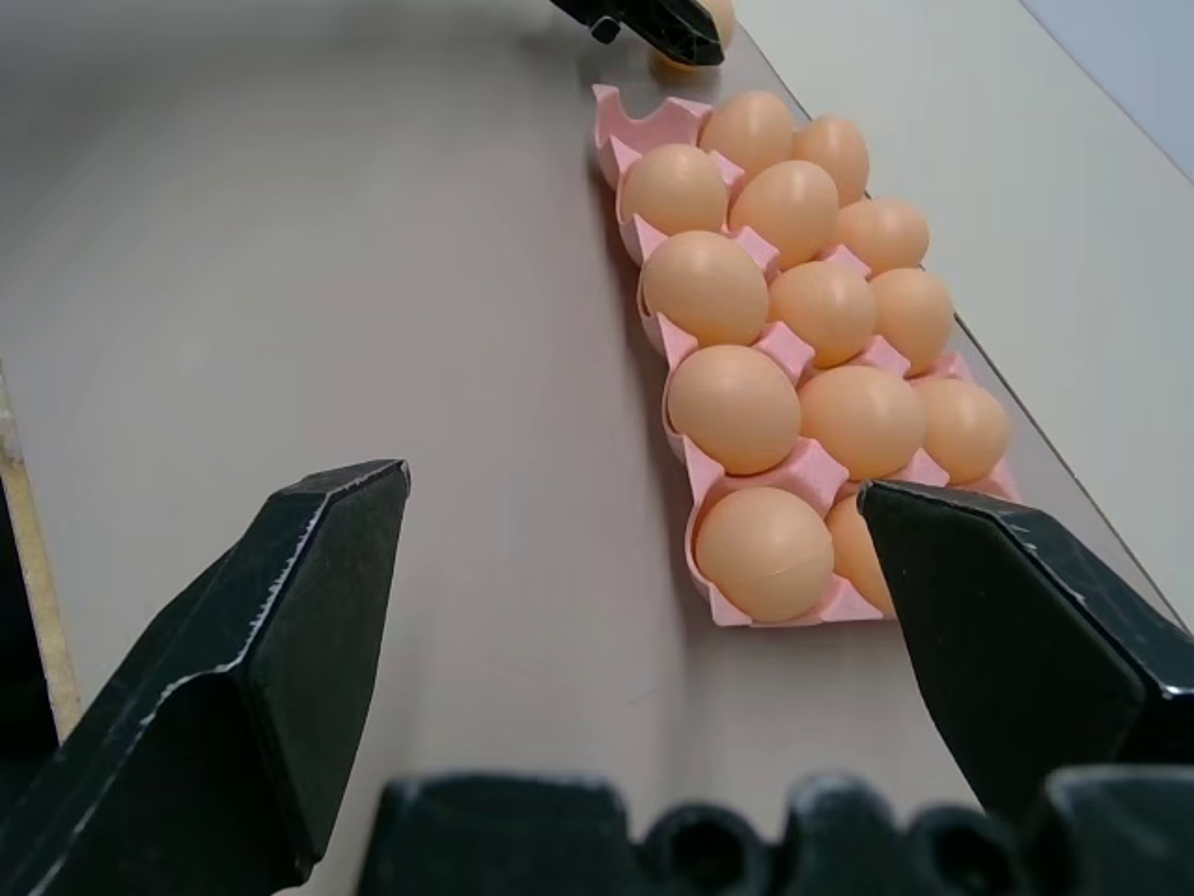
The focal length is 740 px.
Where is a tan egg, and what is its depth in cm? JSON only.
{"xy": [864, 415], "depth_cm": 24.1}
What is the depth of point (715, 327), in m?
0.24
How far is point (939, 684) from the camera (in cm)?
8.5
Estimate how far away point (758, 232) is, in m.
0.29
